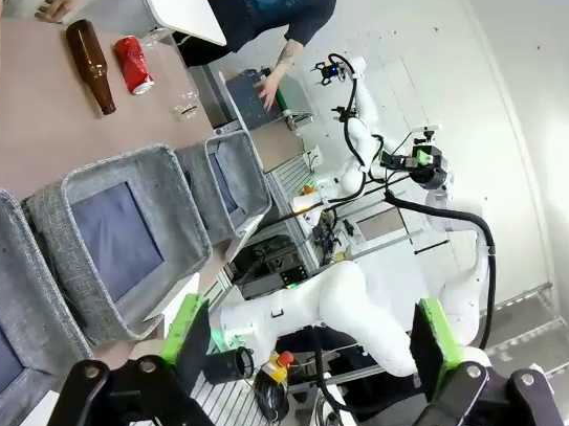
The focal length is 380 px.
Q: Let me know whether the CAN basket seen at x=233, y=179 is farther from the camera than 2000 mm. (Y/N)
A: N
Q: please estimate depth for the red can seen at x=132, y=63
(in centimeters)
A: 71.9
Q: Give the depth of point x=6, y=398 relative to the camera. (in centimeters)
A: 29.4
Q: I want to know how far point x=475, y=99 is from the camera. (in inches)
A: 113.5
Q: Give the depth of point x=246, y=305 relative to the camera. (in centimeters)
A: 101.1
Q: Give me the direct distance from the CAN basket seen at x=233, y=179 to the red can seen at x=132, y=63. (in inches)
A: 16.6
